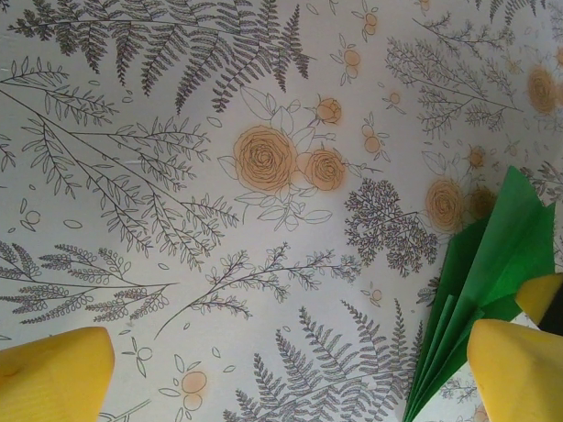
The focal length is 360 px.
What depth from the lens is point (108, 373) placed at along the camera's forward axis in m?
0.094

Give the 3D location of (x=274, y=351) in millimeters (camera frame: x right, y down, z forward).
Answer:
(-4, 82, 207)

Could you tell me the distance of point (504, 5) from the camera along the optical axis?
31.9 cm

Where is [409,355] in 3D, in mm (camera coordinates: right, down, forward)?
(89, 100, 246)

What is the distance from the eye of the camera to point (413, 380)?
24.5 cm

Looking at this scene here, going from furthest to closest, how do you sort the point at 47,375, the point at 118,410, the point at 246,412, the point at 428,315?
the point at 428,315
the point at 246,412
the point at 118,410
the point at 47,375

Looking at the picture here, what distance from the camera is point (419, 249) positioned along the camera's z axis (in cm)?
25.7

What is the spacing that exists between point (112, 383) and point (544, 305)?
239 mm

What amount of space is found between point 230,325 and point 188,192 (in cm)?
7.7

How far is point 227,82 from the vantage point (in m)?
0.208

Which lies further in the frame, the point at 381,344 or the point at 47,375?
the point at 381,344

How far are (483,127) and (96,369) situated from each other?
31.8 centimetres

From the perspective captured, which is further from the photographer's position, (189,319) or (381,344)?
(381,344)

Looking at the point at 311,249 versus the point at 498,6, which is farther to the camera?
the point at 498,6

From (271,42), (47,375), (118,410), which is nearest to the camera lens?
(47,375)

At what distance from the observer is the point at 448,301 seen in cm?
25.3

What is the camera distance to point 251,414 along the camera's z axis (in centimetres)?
19.9

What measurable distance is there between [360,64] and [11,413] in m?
0.253

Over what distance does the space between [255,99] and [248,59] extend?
0.025 m

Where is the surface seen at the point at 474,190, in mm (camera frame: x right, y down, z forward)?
(155, -17, 285)

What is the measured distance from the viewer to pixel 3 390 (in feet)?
0.209

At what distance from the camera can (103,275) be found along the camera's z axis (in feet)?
0.574

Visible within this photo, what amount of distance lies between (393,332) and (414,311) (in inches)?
0.91
